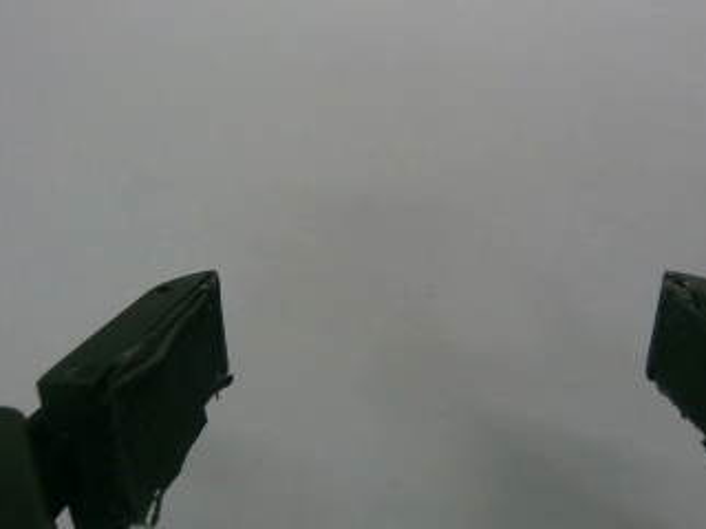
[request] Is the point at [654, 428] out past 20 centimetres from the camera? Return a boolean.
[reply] false
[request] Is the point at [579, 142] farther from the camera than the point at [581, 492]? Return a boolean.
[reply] true
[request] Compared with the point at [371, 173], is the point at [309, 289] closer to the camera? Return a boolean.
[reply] true
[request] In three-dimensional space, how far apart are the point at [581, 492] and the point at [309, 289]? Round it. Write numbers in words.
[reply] ten centimetres
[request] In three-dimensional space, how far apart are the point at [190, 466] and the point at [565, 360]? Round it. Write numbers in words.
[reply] eleven centimetres
